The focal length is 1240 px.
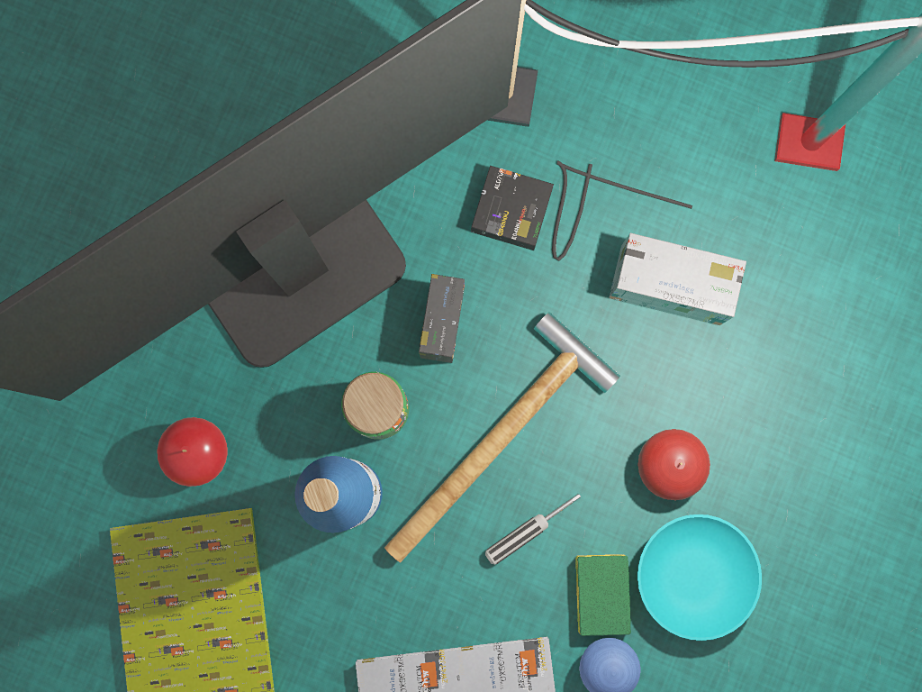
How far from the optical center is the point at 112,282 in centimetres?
108.1

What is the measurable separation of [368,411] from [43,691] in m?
0.494

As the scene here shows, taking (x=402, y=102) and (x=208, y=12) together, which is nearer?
(x=402, y=102)

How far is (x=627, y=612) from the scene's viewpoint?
1.375 m

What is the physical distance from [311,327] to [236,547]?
263mm

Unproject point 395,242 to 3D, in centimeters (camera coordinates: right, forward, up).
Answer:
(-7.6, 144.0, 12.0)

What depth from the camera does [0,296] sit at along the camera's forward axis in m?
1.440

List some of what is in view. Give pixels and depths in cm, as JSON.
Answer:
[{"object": "box", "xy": [677, 279], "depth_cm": 136.8}]

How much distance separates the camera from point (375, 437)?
1.361m

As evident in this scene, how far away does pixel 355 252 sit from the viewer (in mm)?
1437

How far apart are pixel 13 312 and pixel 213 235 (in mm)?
209

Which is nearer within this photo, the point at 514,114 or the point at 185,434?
the point at 185,434

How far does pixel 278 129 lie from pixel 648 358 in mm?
598

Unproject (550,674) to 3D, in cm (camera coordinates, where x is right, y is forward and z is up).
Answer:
(10.0, 137.6, -36.5)

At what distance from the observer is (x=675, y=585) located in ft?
4.597

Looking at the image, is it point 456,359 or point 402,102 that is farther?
point 456,359

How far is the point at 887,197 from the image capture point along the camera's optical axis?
1456 mm

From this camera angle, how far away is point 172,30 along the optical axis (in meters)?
1.477
